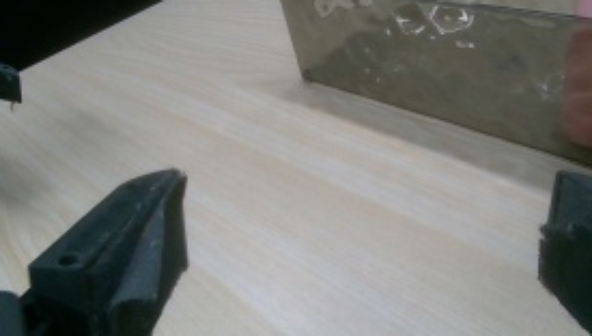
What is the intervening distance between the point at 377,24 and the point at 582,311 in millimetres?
211

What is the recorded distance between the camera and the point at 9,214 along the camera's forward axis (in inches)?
12.48

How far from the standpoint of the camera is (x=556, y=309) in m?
0.175

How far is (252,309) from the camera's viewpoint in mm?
211

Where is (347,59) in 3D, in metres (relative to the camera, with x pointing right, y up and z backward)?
(0.034, 0.071, -0.302)

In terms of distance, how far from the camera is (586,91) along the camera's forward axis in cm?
19.7

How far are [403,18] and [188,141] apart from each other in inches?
6.69

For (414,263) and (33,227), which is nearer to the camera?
(414,263)

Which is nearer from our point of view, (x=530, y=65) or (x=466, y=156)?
(x=530, y=65)

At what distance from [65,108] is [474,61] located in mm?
352

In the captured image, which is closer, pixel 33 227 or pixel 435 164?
pixel 435 164

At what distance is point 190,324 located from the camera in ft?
0.701

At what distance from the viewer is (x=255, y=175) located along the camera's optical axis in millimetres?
284

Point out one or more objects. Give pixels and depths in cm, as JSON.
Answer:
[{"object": "bin", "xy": [466, 65], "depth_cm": 23.5}]

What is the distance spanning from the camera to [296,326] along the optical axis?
0.653ft

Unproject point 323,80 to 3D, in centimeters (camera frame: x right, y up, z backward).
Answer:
(2.1, 6.3, -33.6)

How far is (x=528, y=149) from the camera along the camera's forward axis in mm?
243

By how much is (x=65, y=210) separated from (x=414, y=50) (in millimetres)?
236
